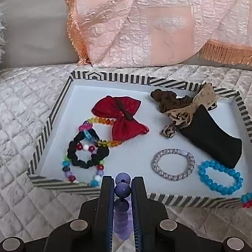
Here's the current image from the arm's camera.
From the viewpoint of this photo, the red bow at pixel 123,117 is thirty-five centimetres away.
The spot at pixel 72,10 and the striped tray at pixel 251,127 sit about forty-one centimetres from each other.
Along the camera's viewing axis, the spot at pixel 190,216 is twenty-six centimetres out.
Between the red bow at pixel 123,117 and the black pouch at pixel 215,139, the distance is fifteen centimetres.
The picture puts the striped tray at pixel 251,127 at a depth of thirty-three centimetres.
